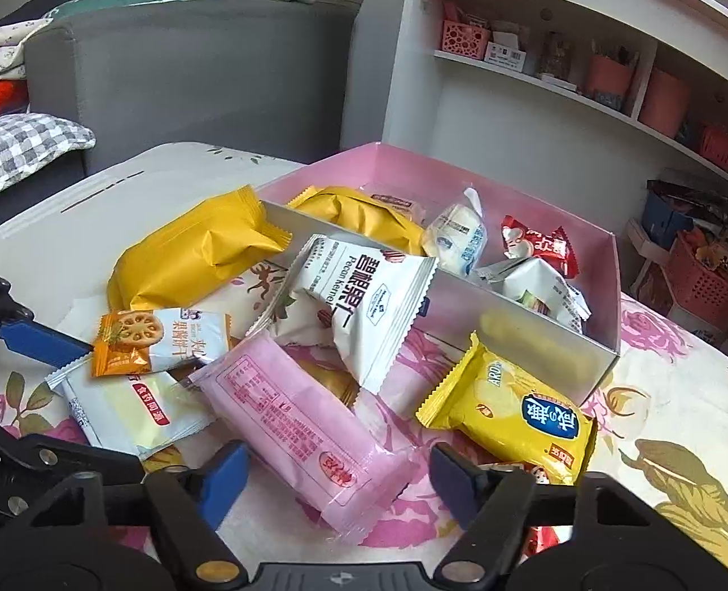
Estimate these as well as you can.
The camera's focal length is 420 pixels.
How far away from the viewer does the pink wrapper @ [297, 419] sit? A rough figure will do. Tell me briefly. 6 inches.
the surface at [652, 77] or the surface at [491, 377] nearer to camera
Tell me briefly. The surface at [491, 377], I think.
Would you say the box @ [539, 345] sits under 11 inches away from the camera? Yes
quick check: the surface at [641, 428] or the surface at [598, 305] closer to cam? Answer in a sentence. The surface at [641, 428] is in front.
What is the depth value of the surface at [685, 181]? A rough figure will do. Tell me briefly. Approximately 34 inches.
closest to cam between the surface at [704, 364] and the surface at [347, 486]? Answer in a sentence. The surface at [347, 486] is in front.
